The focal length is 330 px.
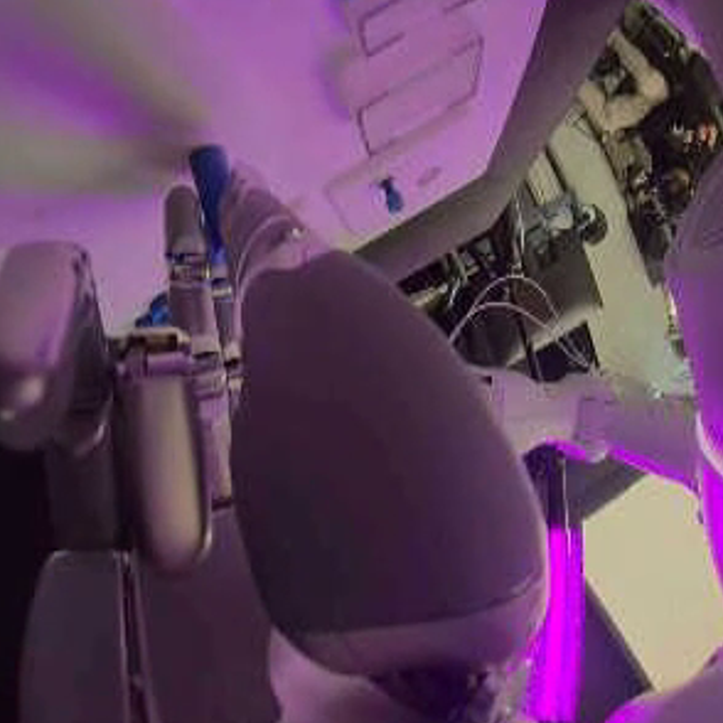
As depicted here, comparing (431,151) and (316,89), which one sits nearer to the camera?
(316,89)

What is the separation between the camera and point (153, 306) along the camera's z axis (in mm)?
224

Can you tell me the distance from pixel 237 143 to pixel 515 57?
18.1cm

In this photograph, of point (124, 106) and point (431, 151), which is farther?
point (431, 151)

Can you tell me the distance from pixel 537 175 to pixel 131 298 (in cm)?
202.1

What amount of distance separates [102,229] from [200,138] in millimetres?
68

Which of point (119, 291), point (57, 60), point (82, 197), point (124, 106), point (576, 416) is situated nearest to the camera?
point (57, 60)

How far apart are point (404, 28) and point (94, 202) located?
146 millimetres

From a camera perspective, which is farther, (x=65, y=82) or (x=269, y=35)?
(x=269, y=35)

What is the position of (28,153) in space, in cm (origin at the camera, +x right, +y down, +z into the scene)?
(-11.7, -5.6, 6.7)

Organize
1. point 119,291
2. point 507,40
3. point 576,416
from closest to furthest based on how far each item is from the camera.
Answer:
point 507,40
point 119,291
point 576,416

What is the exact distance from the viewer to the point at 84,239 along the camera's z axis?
122 millimetres

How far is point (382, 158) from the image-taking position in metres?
0.195

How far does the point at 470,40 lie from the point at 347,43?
2.19 inches

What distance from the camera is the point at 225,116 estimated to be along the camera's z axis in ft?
0.367

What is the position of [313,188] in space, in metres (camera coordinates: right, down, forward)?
(-0.029, -0.089, 0.199)

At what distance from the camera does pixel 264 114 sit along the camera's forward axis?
12.3cm

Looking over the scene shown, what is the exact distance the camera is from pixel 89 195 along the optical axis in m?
0.102

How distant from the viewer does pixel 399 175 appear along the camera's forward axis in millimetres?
232

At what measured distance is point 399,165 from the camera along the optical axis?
8.54 inches

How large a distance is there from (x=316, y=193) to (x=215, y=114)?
0.102 metres

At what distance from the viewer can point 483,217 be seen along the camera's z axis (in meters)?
0.567

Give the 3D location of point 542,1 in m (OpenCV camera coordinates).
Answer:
(0.111, -0.152, 0.126)
